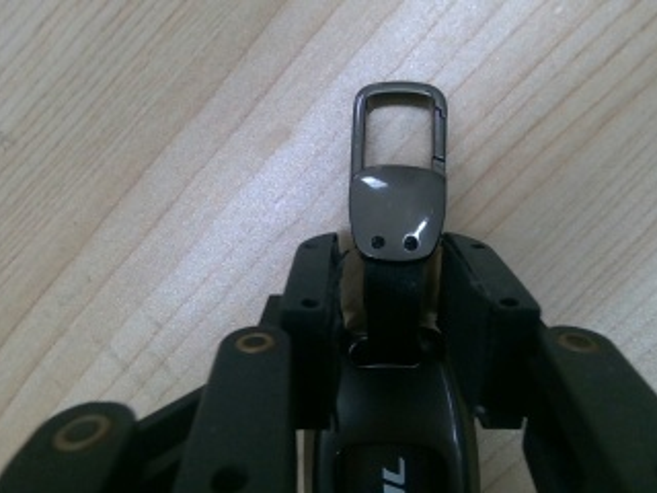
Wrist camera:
**Question:** I'd like the distance from the camera to the key fob located at (393, 309). No need to be exact.
**Answer:** 87 millimeters

**Question:** Say the depth of pixel (113, 235). No need to be exact.
**Answer:** 120 millimeters

**Question:** Which lies at the greater depth: pixel (625, 331) or pixel (382, 261)?
**Answer:** Pixel (625, 331)

**Question:** what's the gap in depth from pixel (321, 372) to pixel (54, 83)
No need to be exact.
**Answer:** 42 millimeters

**Question:** the depth at pixel (516, 208)? No need to be exact.
**Answer:** 107 millimeters

**Question:** Length of the straight line joining pixel (382, 261) and the key fob located at (393, 309)? No need to be exact.
**Answer:** 10 millimeters

